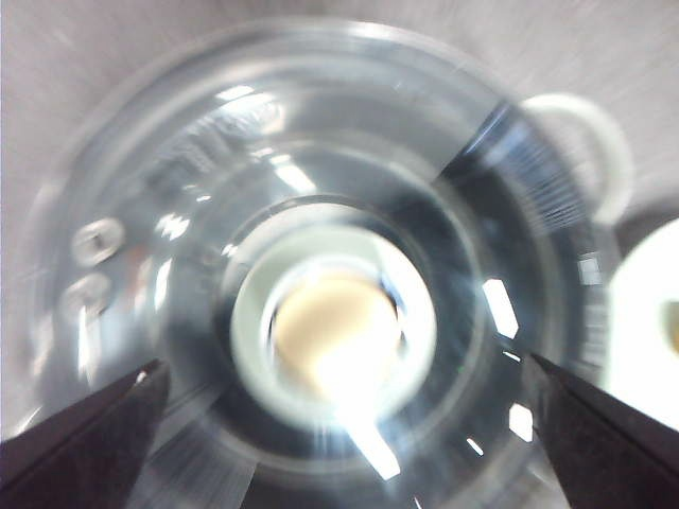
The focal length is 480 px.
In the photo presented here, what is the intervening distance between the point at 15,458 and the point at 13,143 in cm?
32.3

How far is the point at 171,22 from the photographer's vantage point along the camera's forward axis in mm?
336

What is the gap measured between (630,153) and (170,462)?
359 mm

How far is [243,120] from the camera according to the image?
8.02 inches

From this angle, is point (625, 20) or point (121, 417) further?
point (625, 20)

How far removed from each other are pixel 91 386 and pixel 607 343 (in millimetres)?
223

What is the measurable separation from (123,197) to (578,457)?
185 millimetres

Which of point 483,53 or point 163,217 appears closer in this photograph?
point 163,217

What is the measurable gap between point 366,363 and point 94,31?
322mm

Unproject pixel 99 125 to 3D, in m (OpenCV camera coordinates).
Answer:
(-0.101, -0.051, 0.192)

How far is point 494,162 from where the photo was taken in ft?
0.72

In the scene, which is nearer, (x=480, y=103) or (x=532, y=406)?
(x=532, y=406)

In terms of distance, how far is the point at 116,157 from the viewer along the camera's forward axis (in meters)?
0.19

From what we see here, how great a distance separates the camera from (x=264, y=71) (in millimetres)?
194

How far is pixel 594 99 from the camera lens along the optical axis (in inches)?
13.91

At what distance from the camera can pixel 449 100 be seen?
20.7cm

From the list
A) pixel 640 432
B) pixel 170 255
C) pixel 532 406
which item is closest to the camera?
pixel 640 432

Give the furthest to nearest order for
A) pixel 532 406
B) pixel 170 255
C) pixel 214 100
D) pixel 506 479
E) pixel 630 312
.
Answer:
pixel 630 312
pixel 170 255
pixel 506 479
pixel 214 100
pixel 532 406

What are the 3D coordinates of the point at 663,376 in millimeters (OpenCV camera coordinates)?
(222, 88, 346)

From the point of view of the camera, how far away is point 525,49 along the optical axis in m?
0.35

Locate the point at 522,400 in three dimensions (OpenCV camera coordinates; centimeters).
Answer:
(4.1, 3.5, 11.6)

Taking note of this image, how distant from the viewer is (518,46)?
0.35 meters

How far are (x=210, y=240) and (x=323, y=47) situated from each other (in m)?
0.12
